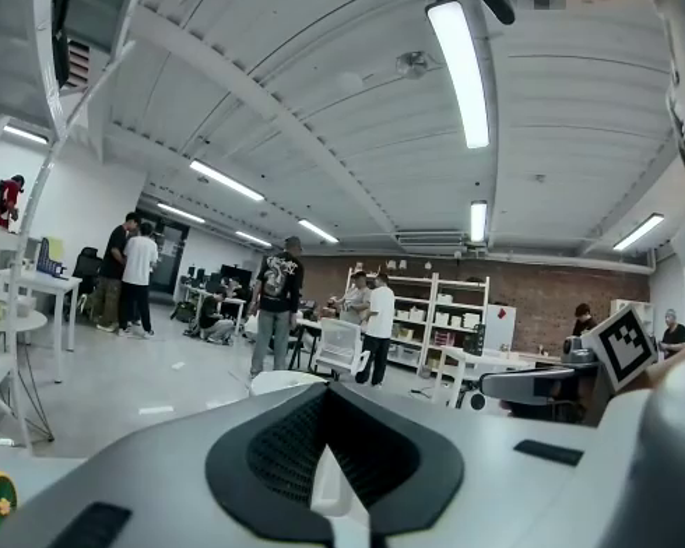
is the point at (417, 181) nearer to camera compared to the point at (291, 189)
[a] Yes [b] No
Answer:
a
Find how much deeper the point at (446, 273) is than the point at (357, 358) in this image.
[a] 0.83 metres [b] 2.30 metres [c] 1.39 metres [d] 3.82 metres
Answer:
b
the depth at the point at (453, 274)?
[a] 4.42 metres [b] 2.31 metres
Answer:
a
